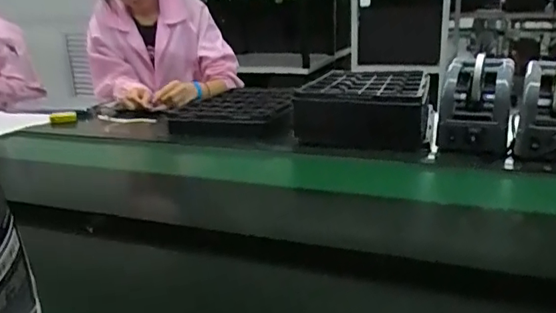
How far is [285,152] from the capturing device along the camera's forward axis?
89.9 centimetres

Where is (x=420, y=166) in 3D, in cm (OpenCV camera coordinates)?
(24.9, 1.7, 88.6)

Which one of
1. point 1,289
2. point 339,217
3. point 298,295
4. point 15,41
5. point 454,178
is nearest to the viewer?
point 1,289

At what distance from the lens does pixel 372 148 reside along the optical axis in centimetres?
86.8

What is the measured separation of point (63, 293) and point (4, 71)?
129.2 centimetres

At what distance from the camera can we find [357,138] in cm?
85.3

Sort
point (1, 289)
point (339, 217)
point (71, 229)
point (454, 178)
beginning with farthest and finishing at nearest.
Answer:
point (454, 178)
point (339, 217)
point (71, 229)
point (1, 289)

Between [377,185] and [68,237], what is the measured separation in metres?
0.500

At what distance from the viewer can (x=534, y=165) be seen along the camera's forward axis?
31.26 inches

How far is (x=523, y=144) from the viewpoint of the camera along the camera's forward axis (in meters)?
0.811

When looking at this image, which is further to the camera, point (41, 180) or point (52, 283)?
point (41, 180)

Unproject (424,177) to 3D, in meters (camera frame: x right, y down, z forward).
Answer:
(0.254, 0.037, 0.883)

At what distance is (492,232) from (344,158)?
0.858 feet

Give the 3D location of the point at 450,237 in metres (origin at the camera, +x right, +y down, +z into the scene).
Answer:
(0.262, 0.123, 0.766)

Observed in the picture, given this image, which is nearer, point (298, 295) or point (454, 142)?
point (298, 295)

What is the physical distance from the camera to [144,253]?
670mm

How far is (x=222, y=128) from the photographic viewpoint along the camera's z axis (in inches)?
40.99

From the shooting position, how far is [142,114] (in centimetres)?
132.2

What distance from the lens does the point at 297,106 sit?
91.8cm

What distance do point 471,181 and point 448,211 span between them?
0.509 feet

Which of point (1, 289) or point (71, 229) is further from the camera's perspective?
point (71, 229)

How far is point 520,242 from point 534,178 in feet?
0.345

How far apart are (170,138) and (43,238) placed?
1.345 feet
